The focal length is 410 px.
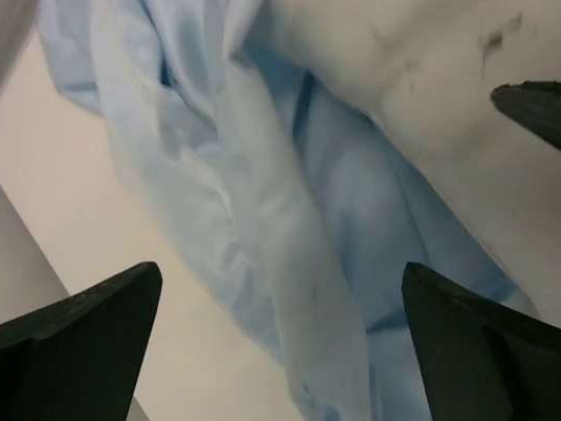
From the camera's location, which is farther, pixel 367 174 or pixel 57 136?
pixel 57 136

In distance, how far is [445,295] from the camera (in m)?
0.104

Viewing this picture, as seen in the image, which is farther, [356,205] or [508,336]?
[356,205]

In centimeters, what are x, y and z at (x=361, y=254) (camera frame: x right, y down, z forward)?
(5.4, 3.0, 27.3)

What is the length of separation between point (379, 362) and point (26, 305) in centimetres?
48.1

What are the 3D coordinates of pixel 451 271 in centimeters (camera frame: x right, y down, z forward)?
(10.9, 3.9, 25.7)

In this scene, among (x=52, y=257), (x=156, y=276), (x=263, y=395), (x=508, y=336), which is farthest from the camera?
(x=52, y=257)

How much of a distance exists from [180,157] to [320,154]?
133 millimetres

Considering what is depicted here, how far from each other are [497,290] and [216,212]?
218mm

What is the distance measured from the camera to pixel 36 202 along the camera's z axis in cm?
46.5

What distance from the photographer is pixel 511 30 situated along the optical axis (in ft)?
0.757

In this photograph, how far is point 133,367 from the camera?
0.127 m

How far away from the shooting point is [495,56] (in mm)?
235

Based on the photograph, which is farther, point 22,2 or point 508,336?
point 22,2

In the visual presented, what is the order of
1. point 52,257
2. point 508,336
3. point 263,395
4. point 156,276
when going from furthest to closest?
point 52,257 > point 263,395 > point 156,276 > point 508,336

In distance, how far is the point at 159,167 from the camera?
1.204 ft

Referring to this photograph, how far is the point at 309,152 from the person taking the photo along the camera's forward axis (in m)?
0.286

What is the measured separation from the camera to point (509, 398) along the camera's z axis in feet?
0.236

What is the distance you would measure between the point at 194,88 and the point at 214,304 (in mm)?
185

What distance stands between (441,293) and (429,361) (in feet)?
0.079

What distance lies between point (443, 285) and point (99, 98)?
1.186 ft

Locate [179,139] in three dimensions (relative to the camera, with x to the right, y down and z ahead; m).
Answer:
(-0.084, -0.059, 0.352)

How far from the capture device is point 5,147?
475mm
